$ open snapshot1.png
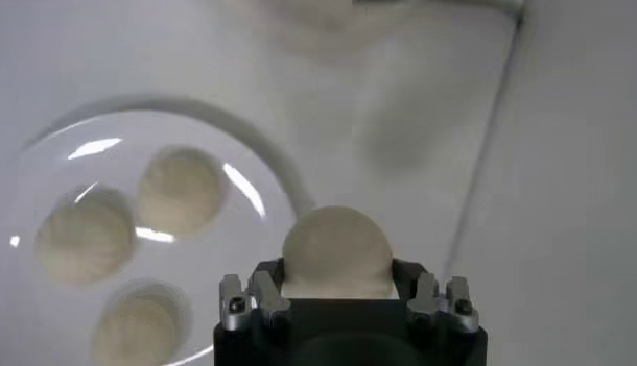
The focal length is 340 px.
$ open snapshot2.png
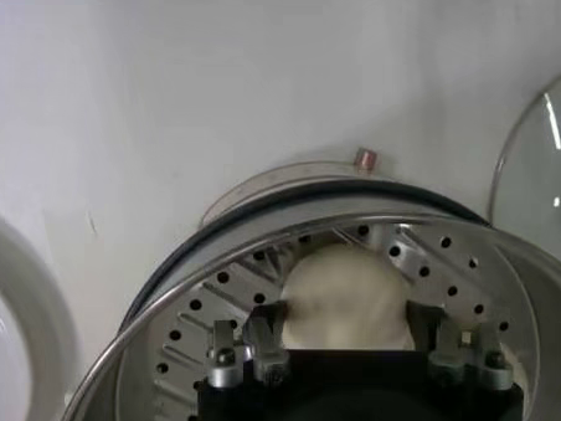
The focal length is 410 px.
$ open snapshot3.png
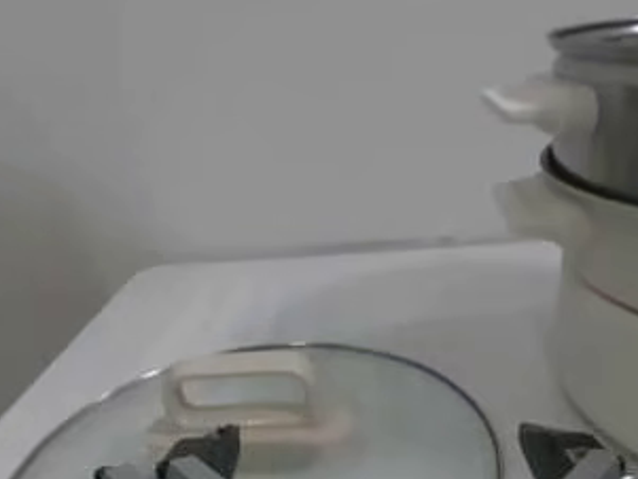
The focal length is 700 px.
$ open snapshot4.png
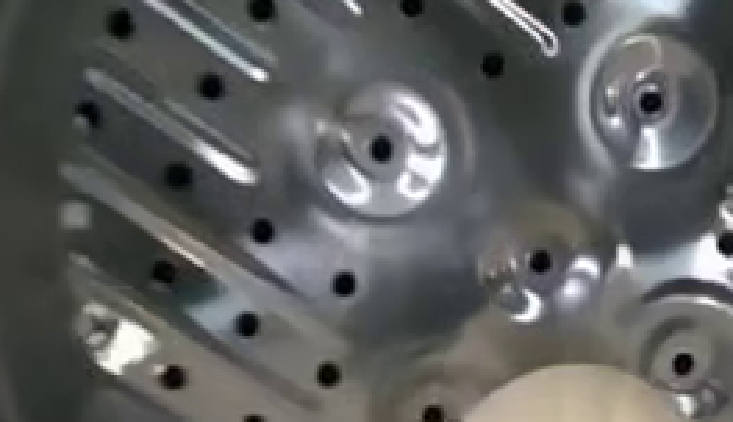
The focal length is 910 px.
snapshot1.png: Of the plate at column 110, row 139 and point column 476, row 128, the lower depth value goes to the plate at column 110, row 139.
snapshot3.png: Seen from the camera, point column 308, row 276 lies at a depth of 0.68 m.
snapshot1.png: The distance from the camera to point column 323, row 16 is 0.44 m.
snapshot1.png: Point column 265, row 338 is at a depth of 0.14 m.
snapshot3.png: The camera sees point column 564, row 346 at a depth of 0.41 m.
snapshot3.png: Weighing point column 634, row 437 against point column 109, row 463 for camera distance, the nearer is point column 634, row 437.
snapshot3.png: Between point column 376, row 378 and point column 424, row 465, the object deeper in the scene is point column 376, row 378.
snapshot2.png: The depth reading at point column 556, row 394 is 0.25 m.
